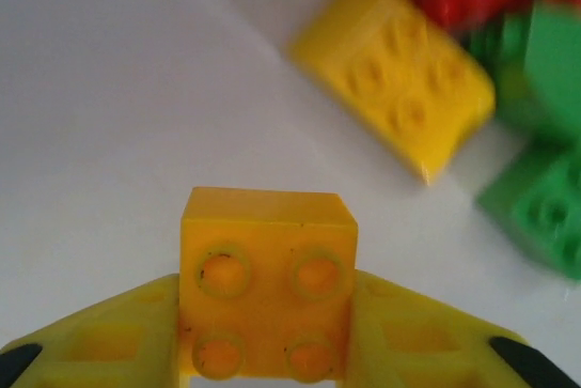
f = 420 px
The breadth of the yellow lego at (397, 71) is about 33 millimetres.
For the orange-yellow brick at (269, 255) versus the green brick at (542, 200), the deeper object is the green brick.
